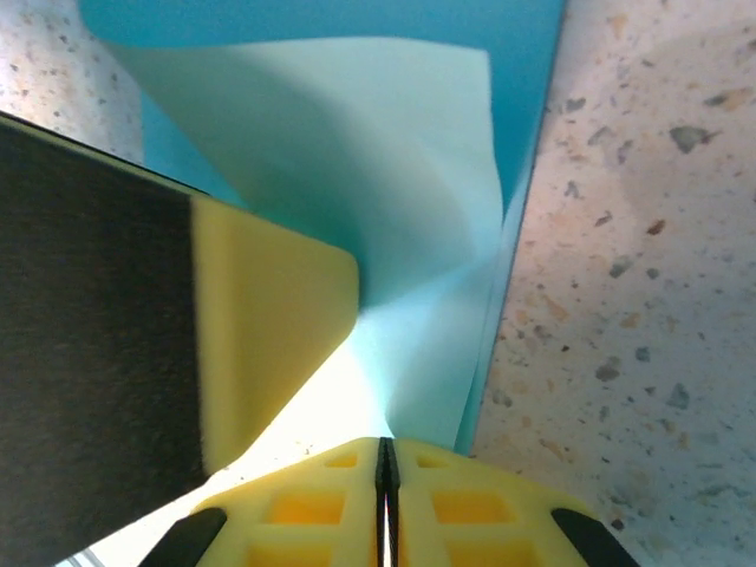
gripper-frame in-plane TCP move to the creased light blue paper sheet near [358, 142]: 0.2in to the left / 2.3in up.
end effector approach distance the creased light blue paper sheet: 0.7in.
